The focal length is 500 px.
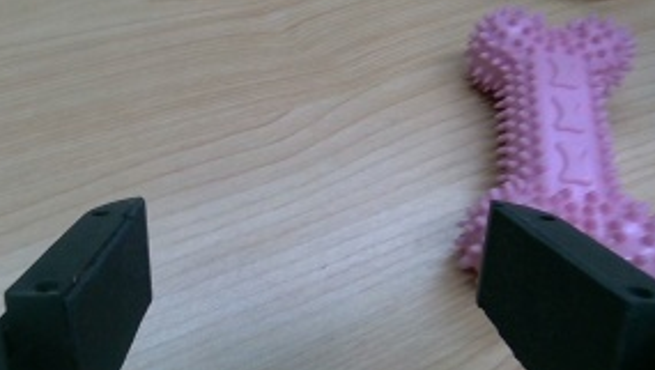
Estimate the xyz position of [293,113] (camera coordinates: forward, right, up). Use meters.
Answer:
(0.203, -0.015, 0.029)

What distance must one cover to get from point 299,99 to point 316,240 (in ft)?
0.215

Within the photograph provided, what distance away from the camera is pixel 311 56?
224 millimetres

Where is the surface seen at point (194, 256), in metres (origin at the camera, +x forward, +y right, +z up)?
(0.164, -0.045, -0.024)

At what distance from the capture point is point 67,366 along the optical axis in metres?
0.065

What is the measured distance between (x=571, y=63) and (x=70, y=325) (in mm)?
181

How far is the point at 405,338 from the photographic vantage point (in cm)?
15.4

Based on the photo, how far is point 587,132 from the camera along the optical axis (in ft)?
0.549

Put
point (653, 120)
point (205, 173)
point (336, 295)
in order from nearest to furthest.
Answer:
point (336, 295) → point (205, 173) → point (653, 120)

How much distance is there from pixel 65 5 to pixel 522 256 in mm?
240

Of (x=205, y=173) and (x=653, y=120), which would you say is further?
(x=653, y=120)

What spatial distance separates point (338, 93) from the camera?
0.212 m

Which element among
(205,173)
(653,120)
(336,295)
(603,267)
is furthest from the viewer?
(653,120)

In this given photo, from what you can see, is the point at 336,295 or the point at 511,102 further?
the point at 511,102

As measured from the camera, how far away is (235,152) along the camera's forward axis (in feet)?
0.622

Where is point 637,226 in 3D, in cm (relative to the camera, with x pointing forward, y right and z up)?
(14.5, 8.3, -1.1)

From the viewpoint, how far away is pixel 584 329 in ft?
0.254

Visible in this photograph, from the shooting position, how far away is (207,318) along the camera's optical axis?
0.152 m

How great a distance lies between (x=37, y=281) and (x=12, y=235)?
11.9cm

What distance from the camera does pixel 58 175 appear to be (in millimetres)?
177

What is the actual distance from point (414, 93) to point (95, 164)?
0.433 feet

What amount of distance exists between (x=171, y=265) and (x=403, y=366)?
3.15 inches

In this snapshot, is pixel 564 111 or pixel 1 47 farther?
pixel 1 47
